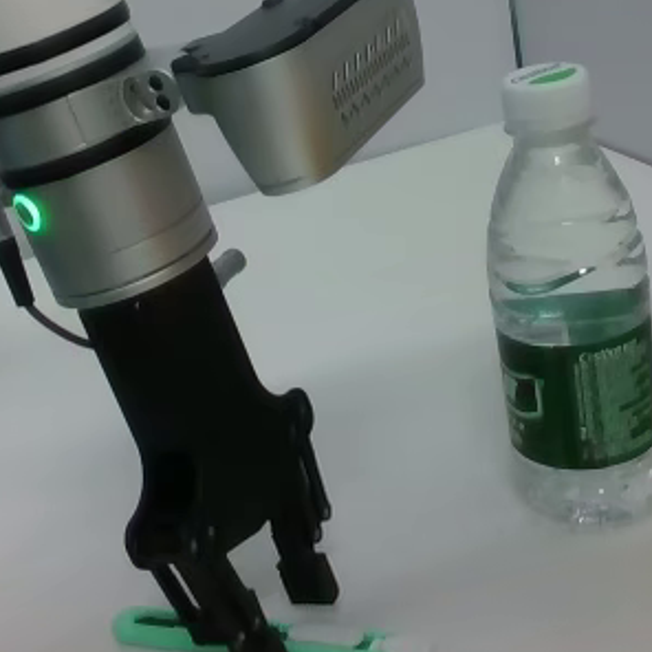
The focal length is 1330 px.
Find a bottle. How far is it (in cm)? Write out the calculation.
Pixel: (567, 261)
Edge pixels: (550, 64), (589, 527)
Size in pixels = √((589 − 550)² + (527 − 64)²) = 465 px
Actual size ≈ 17.9 cm
Distance = focal length × actual size ÷ size in pixels = 1330 × 17.9 ÷ 465 = 51.2 cm
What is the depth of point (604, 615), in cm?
47.2
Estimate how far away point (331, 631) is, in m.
0.483
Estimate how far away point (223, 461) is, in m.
0.430
